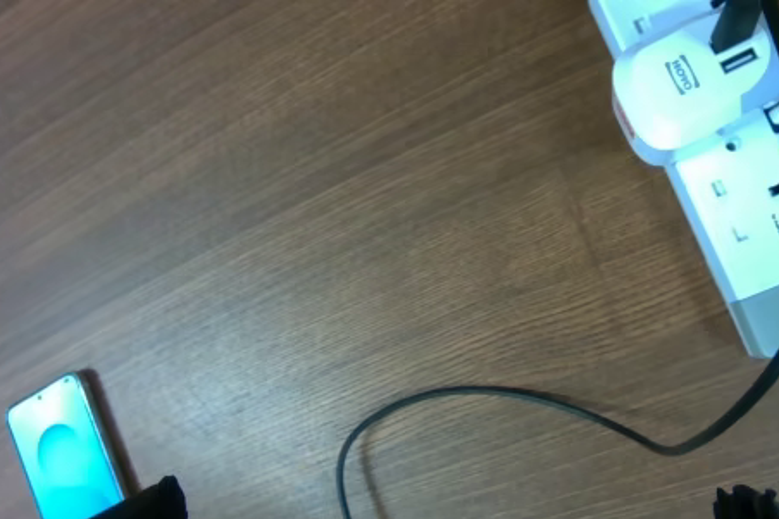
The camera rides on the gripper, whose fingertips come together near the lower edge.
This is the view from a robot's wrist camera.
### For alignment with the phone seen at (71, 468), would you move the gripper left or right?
left

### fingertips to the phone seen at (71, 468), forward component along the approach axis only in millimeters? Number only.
208

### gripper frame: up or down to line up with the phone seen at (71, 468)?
down

